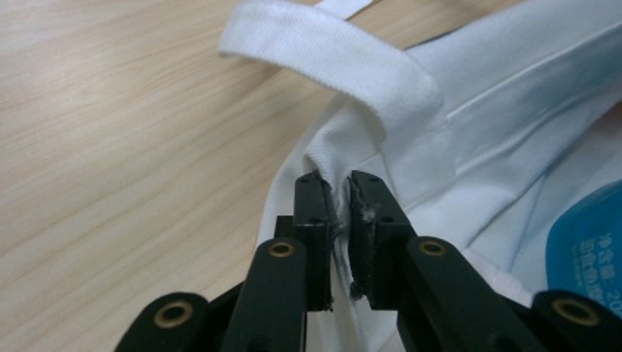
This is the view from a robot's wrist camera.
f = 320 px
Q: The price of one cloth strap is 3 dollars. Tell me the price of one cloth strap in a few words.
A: 3 dollars
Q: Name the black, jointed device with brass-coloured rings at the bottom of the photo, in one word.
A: Gripper
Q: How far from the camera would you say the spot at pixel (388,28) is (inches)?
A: About 9.4 inches.
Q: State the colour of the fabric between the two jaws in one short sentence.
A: The fabric between the jaws is white.
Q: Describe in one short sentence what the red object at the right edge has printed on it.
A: The object at the right edge is blue, not red, and has pale writing on it.
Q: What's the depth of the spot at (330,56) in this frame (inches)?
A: Looks like 3.9 inches.
